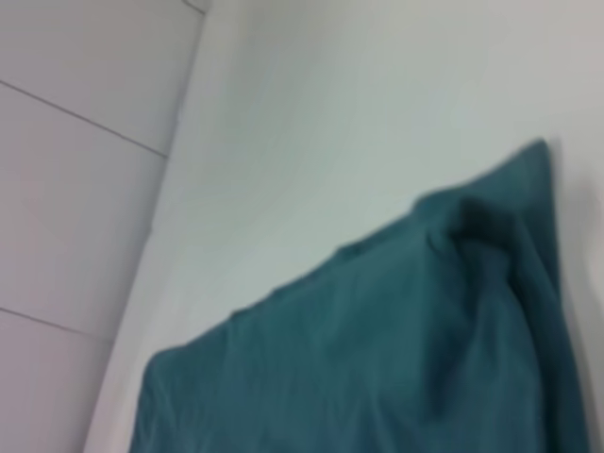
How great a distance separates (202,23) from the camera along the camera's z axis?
4.305 feet

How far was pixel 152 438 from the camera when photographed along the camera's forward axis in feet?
2.034

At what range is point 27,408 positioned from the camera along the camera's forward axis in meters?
0.957

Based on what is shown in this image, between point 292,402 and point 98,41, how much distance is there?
3.241ft

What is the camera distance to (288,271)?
0.516 m

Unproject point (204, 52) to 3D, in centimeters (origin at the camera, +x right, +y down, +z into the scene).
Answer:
(-21.8, -37.4, 121.6)

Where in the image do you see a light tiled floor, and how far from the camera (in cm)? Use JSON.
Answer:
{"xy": [75, 171], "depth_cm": 108.6}

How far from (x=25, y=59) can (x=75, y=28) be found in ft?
0.401

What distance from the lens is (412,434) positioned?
0.985 feet

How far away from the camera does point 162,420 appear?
2.005ft

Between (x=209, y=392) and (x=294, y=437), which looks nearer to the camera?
(x=294, y=437)

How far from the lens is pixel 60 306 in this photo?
3.349 feet

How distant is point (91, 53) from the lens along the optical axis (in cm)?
114.9

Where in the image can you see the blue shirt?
[396,348]

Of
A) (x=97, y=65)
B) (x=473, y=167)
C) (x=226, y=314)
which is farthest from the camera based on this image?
(x=97, y=65)

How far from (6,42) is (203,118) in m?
0.396

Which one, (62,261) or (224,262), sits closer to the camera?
(224,262)

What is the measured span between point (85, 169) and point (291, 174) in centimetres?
65.2

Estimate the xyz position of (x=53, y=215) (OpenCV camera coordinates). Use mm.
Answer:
(-461, -25, 1046)
